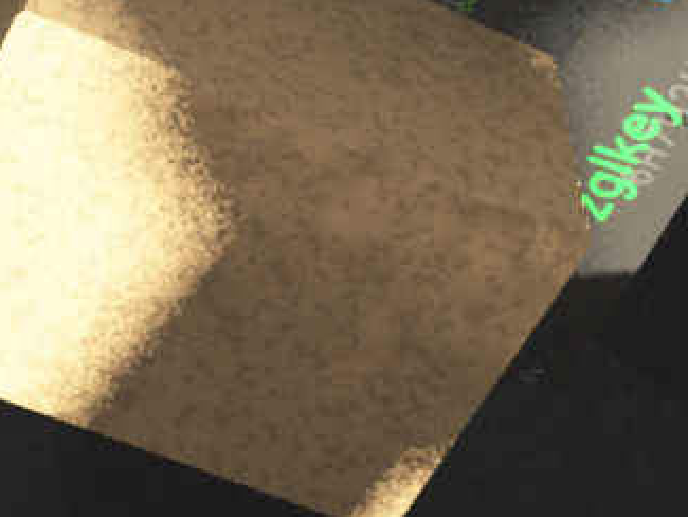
Which of pixel x=24, y=424 or the box near x=229, y=198 is the shorter distance from the camera? -> the box near x=229, y=198
the depth at pixel x=155, y=373? -> 11.1 in
distance from camera to pixel x=200, y=94? -> 10.0 in
Range to pixel x=3, y=357? -> 11.0 in
